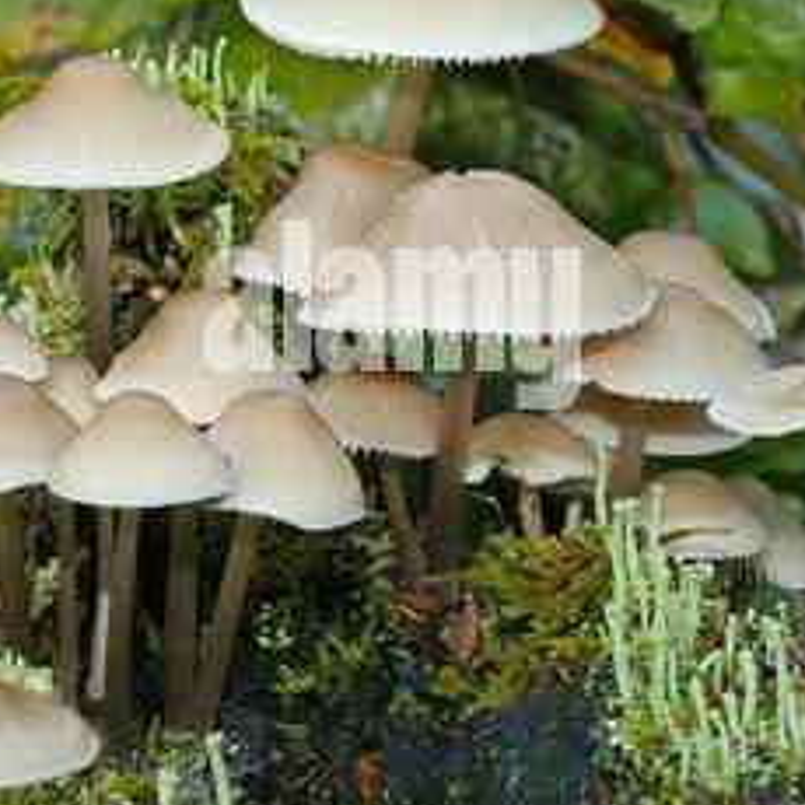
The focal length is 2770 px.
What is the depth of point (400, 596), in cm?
35.6
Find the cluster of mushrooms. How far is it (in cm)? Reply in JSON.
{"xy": [362, 404], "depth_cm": 35.5}
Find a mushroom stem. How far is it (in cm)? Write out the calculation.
Location: (120, 624)
Edge pixels: (117, 747), (127, 509)
Size in pixels = sqrt((127 - 117)^2 + (747 - 509)^2) = 238 px
True size: about 2.9 cm
Depth = focal length * true size / size in pixels = 2770 * 2.9 / 238 = 33.8 cm
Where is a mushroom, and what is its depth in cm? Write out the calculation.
Location: (474, 295)
Edge pixels: (432, 568), (540, 190)
Size in pixels = sqrt((540 - 432)^2 + (568 - 190)^2) = 393 px
True size: about 4.6 cm
Depth = focal length * true size / size in pixels = 2770 * 4.6 / 393 = 32.4 cm
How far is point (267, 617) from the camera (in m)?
0.370
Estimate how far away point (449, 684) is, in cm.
34.6
